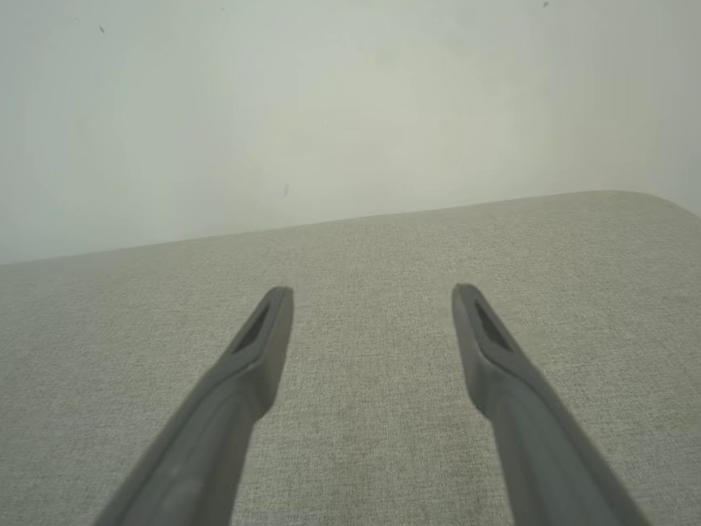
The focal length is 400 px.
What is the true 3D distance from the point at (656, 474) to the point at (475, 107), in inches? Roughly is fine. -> About 20 in.
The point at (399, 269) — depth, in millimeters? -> About 335 mm.
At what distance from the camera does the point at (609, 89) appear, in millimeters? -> About 532 mm.
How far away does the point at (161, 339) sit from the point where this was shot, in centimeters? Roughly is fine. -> About 30 cm.
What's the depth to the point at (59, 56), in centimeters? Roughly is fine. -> About 58 cm.
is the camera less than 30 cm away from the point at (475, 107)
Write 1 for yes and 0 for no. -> 0
